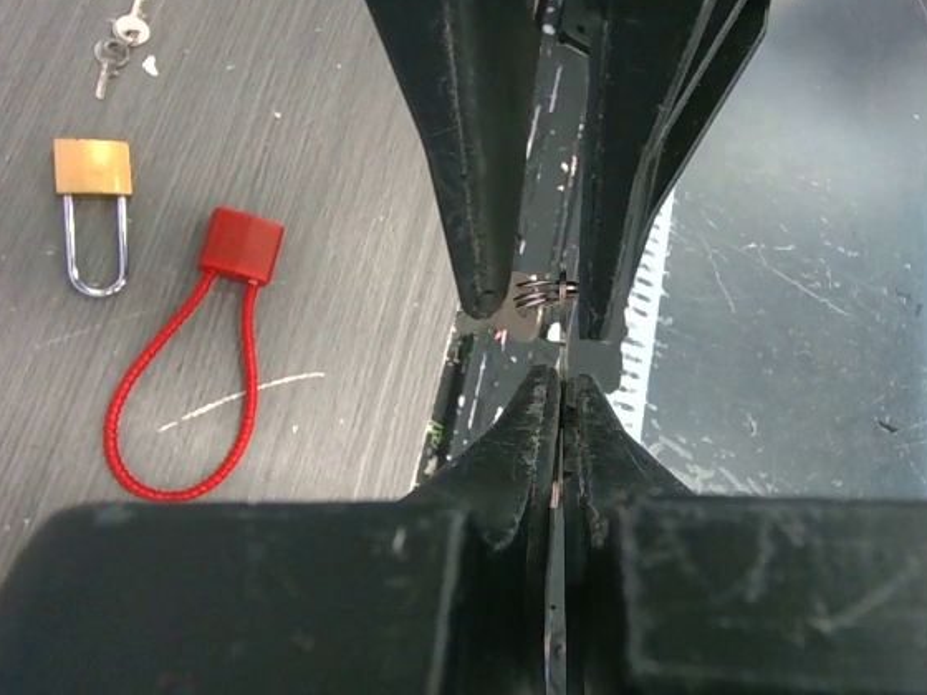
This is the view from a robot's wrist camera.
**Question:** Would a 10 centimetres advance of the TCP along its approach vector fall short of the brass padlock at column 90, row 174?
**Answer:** Yes

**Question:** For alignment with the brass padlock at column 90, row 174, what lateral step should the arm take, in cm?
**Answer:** 21.4 centimetres to the left

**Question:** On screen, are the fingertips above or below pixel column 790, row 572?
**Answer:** Above

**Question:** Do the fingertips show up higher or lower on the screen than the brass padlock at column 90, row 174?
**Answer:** Lower

